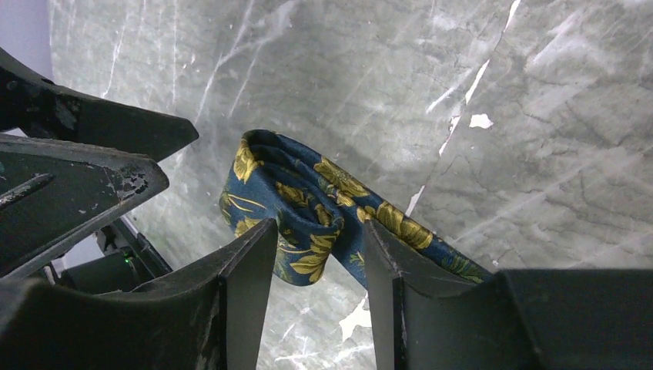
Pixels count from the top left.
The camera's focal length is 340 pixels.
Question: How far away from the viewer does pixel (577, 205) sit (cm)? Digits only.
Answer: 12.1

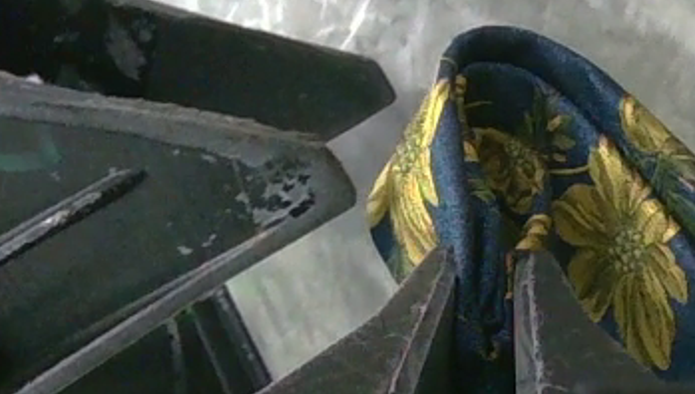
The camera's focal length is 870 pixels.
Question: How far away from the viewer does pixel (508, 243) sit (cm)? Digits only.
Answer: 14.5

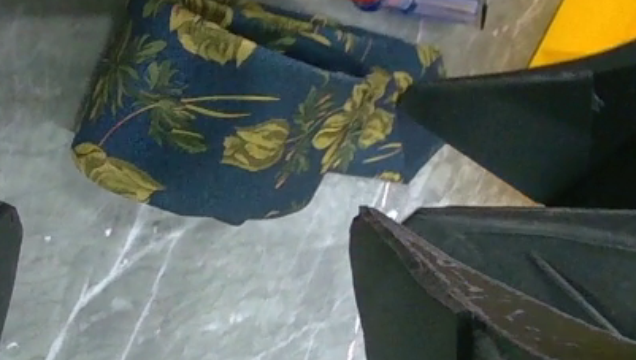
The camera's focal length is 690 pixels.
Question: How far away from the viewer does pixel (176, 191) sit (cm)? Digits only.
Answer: 19.1

